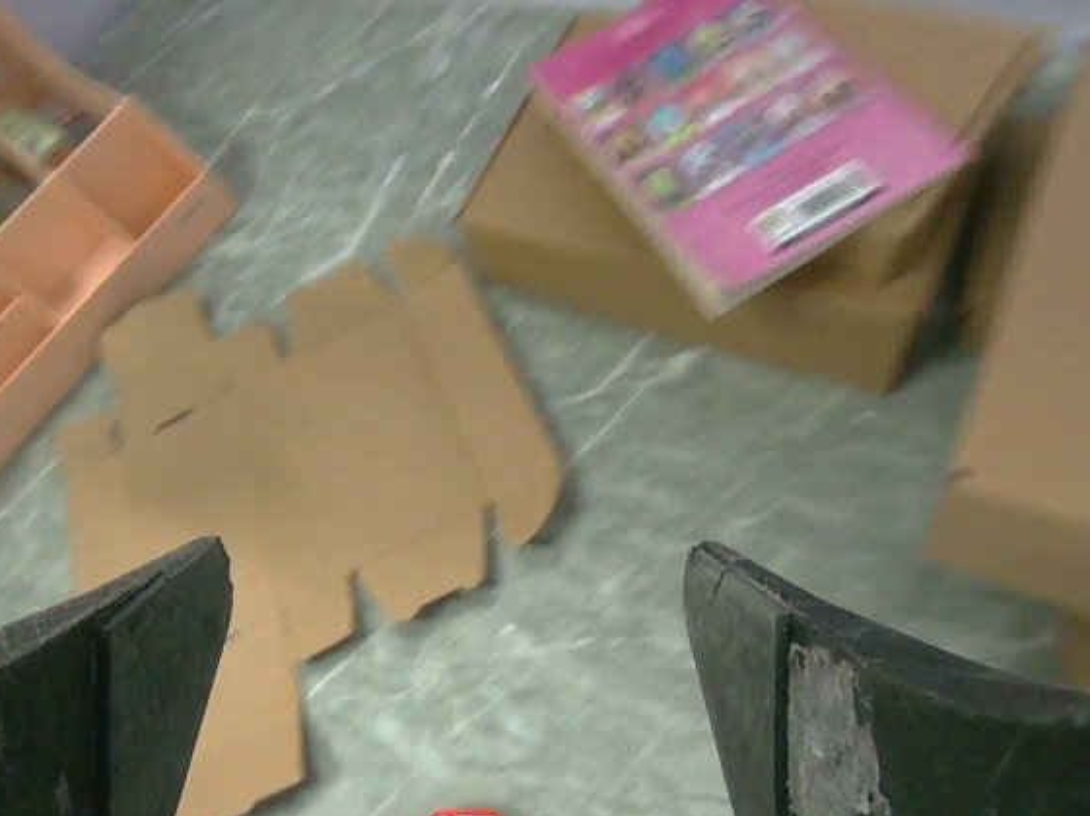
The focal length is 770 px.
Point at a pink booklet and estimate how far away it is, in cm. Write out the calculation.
Location: (741, 135)
Edge pixels: (618, 195), (850, 52)
Apparent size = √((850 - 618)² + (195 - 52)²) = 273 px
Physical size ≈ 13.4 cm
Depth = focal length × physical size / apparent size = 770 × 13.4 / 273 = 37.8 cm
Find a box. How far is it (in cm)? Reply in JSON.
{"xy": [546, 234], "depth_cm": 43.6}
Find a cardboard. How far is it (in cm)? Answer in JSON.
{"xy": [358, 455], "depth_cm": 48.7}
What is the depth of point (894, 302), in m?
0.355
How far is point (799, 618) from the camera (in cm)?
9.8
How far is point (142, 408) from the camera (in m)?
0.562
